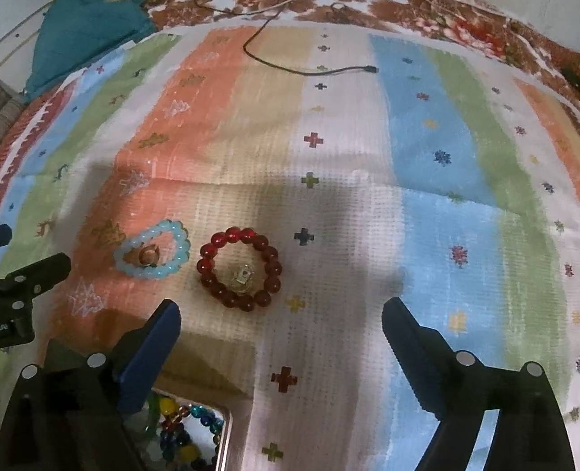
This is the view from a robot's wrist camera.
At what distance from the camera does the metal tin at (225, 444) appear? 106 mm
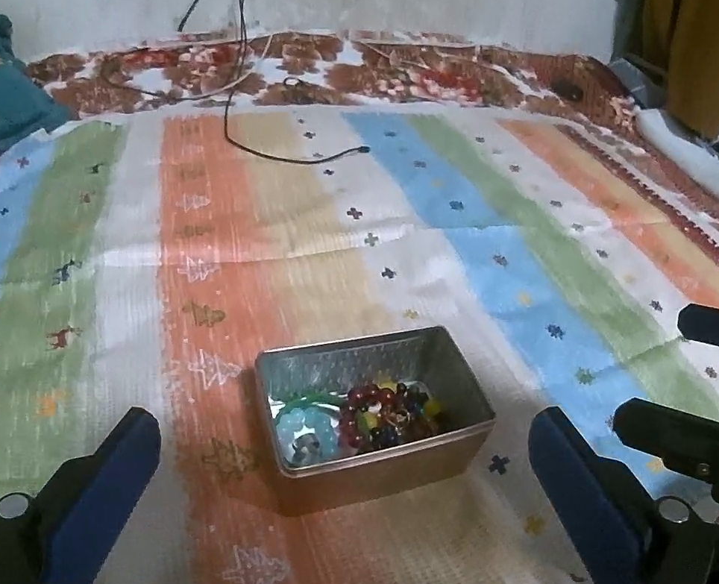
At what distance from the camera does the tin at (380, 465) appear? 258 mm
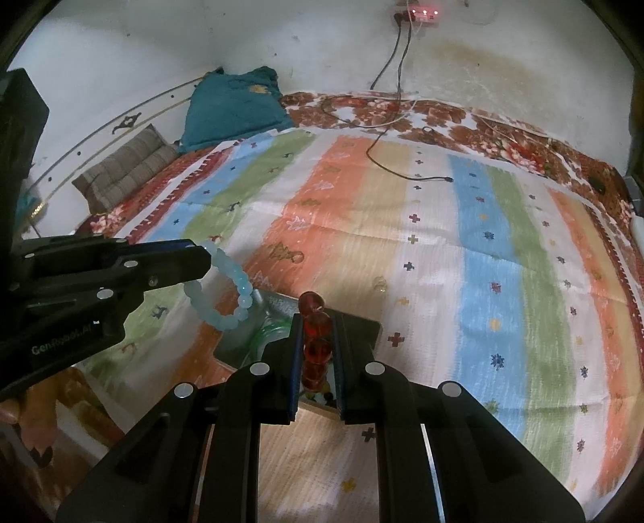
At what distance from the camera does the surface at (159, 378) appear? 234 mm
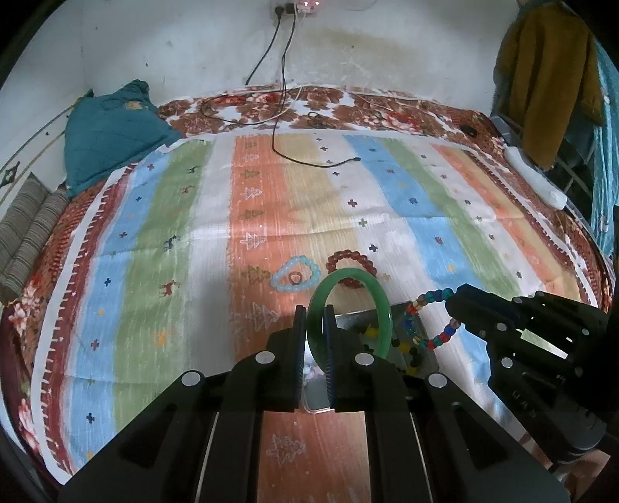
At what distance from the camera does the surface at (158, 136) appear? 552 mm
